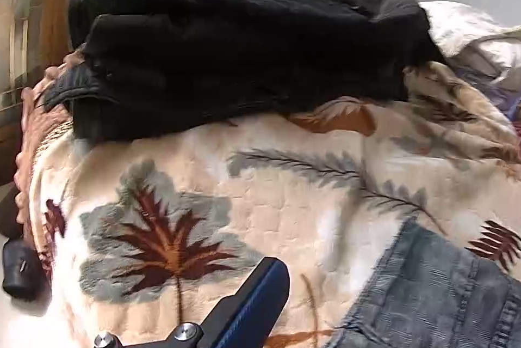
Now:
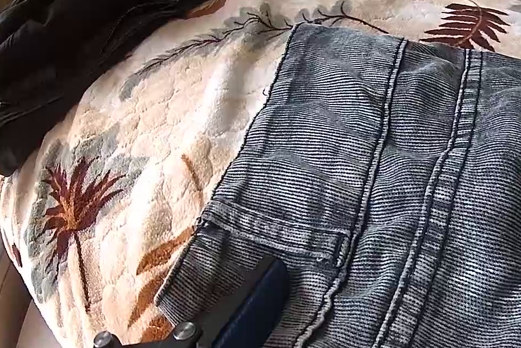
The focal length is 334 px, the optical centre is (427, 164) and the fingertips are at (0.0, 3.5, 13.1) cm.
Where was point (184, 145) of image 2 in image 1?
[301, 266]
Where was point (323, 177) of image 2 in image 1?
[428, 335]
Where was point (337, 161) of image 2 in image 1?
[436, 328]
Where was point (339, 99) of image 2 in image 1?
[436, 287]
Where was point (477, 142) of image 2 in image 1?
[511, 347]
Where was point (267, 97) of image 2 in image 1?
[384, 265]
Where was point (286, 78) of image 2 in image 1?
[399, 257]
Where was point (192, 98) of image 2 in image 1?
[303, 223]
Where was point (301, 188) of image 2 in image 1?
[413, 337]
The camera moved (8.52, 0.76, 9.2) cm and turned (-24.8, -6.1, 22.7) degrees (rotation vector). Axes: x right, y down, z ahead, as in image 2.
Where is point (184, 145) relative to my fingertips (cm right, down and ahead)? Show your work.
Same point in image 1: (301, 266)
Lens distortion: too large to triangulate
Depth by eye ≈ 15.0 cm
Right of the camera ≈ -13.5 cm
Down from the camera ≈ -1.1 cm
Offset = (right, down, depth) − fingertips = (-13.5, -1.1, 15.0) − (0.0, 3.5, 13.1) = (-13.5, -4.6, 1.9) cm
If I closed now, would that point be between the fingertips? no
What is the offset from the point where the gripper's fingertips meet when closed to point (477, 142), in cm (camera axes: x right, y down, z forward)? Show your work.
Same point in image 1: (511, 347)
Lens distortion: too large to triangulate
Depth by eye ≈ 12.4 cm
Right of the camera = (x − centre x) × depth ÷ focal length = (477 − 427) × 12.4 ÷ 334 = 1.9 cm
Down from the camera = (y − centre y) × depth ÷ focal length = (142 − 164) × 12.4 ÷ 334 = -0.8 cm
Offset = (right, down, depth) − fingertips = (1.9, -0.8, 12.4) − (0.0, 3.5, 13.1) = (1.9, -4.3, -0.7) cm
If I closed now, would that point be between the fingertips? no
